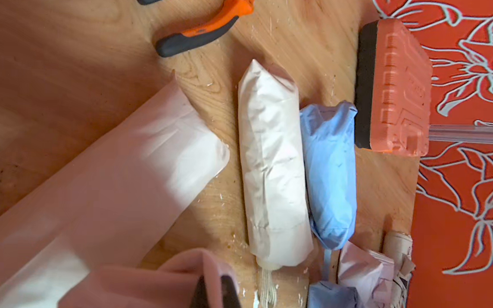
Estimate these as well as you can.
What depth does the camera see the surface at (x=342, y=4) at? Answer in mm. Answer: ~427 mm
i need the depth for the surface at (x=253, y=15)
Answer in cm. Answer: ~28 cm
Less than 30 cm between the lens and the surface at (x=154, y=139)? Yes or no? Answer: yes
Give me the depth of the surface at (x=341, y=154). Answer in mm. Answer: ~340 mm
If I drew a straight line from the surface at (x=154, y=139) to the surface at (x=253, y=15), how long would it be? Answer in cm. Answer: ~18 cm
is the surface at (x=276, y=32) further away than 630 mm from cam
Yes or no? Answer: no
